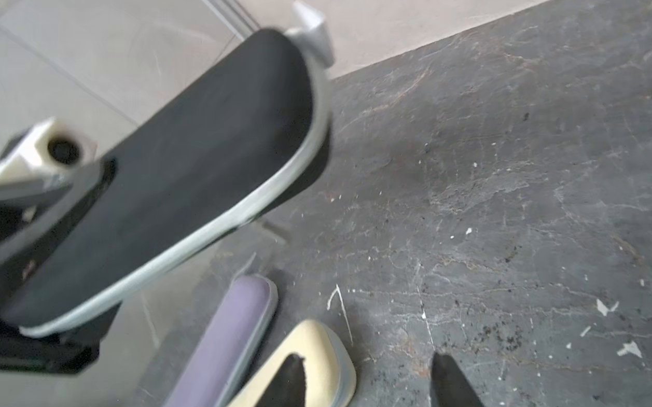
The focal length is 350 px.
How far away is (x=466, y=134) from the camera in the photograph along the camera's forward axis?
0.356m

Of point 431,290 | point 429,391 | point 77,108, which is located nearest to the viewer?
point 429,391

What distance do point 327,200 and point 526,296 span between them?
29.2 cm

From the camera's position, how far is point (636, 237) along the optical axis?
0.663 ft

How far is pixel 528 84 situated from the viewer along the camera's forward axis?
12.86 inches

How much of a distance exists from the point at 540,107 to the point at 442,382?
310mm

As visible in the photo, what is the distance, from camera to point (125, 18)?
0.633 m

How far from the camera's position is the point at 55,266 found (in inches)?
6.53

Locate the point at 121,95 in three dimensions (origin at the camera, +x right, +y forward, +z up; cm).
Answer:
(-34.7, 64.2, 17.7)

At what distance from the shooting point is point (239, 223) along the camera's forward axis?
5.42 inches

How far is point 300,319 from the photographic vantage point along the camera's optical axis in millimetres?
405

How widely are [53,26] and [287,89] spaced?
0.648 metres

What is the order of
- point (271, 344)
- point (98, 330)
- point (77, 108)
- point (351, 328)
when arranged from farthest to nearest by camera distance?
point (77, 108)
point (271, 344)
point (351, 328)
point (98, 330)

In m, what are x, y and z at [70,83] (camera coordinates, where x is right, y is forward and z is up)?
(-0.402, 0.603, 0.182)

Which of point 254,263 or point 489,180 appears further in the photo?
point 254,263

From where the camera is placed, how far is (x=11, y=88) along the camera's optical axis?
0.567 metres

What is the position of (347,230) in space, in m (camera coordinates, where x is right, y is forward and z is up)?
(0.028, 0.421, -0.029)

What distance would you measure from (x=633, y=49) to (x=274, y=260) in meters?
0.459

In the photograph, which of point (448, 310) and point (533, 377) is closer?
point (533, 377)

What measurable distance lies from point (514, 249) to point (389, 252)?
0.416 ft

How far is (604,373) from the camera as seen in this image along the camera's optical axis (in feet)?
0.615

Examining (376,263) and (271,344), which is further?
(271,344)

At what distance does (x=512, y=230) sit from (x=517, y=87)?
0.515 feet
